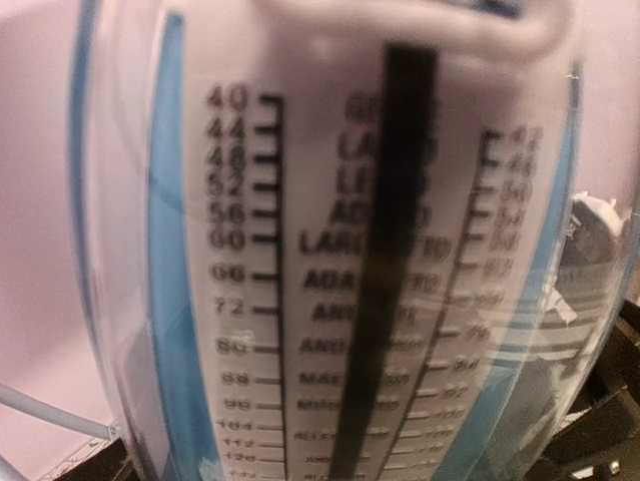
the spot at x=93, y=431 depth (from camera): 21 centimetres
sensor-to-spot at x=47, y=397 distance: 39 centimetres
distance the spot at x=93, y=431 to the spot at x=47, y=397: 33 centimetres
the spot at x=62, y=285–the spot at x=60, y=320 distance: 6 centimetres
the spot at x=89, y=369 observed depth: 44 centimetres
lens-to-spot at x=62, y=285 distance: 42 centimetres
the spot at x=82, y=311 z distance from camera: 44 centimetres
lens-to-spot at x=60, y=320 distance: 42 centimetres
